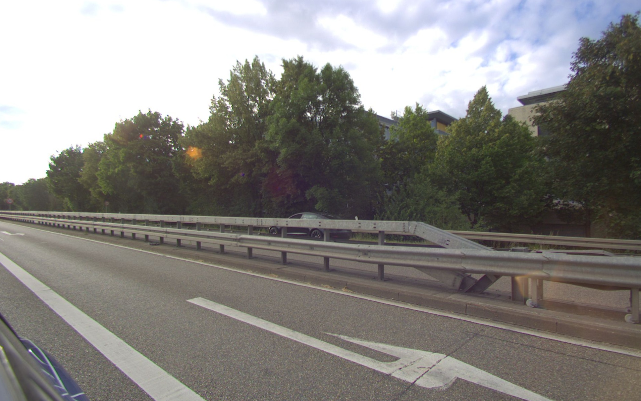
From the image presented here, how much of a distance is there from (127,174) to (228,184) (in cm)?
1696

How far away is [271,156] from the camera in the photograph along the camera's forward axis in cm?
2390

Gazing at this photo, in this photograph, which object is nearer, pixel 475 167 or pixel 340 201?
pixel 340 201

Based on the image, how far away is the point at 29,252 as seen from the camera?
36.8 feet

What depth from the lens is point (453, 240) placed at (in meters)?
5.49

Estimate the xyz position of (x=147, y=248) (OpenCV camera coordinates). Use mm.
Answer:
(-5793, 1577, 11151)

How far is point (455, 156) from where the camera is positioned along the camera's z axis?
2370 centimetres

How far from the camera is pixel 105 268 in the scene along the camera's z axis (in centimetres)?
810

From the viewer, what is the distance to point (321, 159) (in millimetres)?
21101

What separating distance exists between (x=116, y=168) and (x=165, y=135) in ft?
31.7

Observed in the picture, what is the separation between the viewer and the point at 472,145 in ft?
79.3

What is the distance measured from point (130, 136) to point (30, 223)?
16149 mm

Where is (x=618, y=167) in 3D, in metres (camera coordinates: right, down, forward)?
(11.81, -1.28, 13.44)

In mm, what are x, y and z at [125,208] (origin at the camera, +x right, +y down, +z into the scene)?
(-28569, 1143, 48597)

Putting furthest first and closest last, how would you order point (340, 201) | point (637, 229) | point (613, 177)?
point (340, 201), point (613, 177), point (637, 229)

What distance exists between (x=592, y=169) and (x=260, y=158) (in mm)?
19066

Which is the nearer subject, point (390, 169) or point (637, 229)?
point (637, 229)

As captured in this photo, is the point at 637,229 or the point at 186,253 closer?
the point at 186,253

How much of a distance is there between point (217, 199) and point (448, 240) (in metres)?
29.1

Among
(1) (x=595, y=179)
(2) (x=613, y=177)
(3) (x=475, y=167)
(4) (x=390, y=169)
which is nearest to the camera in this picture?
(1) (x=595, y=179)

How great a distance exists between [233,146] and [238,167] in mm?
4214

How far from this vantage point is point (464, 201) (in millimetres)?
23287

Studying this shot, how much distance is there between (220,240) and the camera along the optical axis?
29.4 ft
